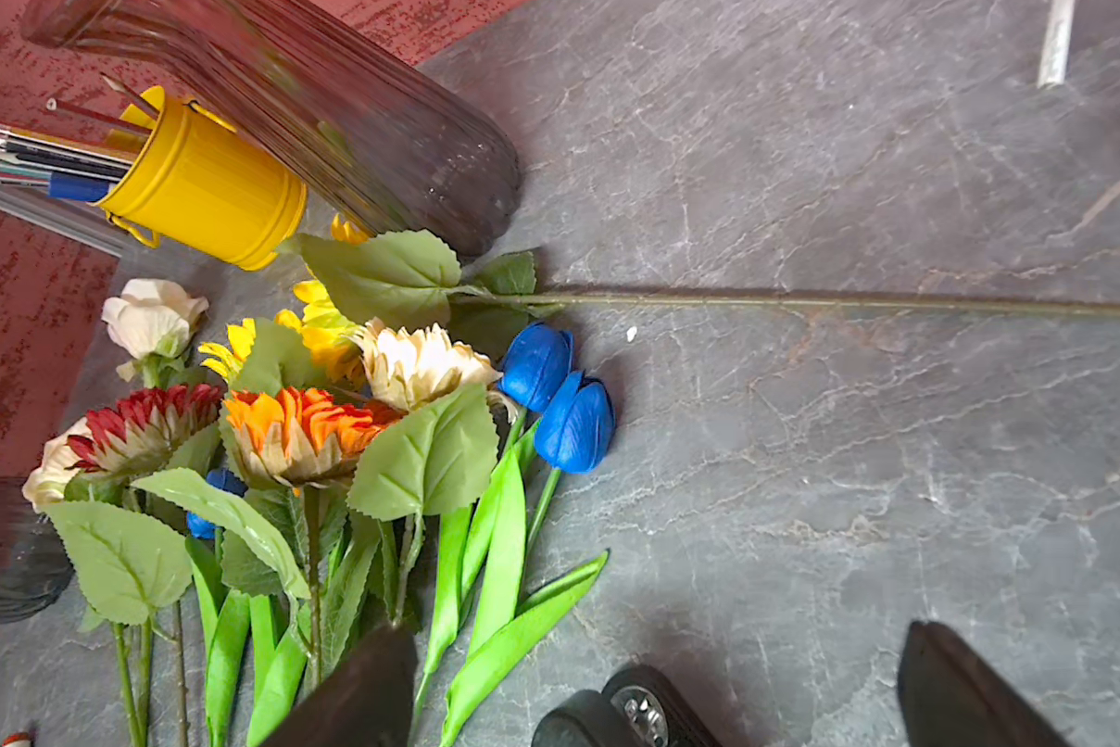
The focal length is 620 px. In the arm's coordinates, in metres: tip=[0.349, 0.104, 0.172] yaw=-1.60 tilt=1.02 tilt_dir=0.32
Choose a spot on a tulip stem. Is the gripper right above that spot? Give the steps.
Tulip stem: pixel (1113, 311)
Spot straight below the gripper: (876, 656)
Error right in the image ~ 0.097 m
Error up in the image ~ 0.103 m
Image right, in the arm's axes = (cos(yaw), sin(yaw)) = (cos(-1.60), sin(-1.60)) = (-0.029, -1.000)
Image up, in the arm's axes = (-sin(yaw), cos(yaw)) = (1.000, -0.029)
Move = error right * image right + error up * image up = 0.097 * (-0.029, -1.000) + 0.103 * (1.000, -0.029) = (0.100, -0.100) m
Goal = tip + move = (0.349, 0.104) + (0.100, -0.100) = (0.449, 0.004) m
Distance to move = sqrt(0.100**2 + (-0.100)**2) = 0.141 m
Lined up (within 0.02 m)? 0.141 >= 0.02, so no
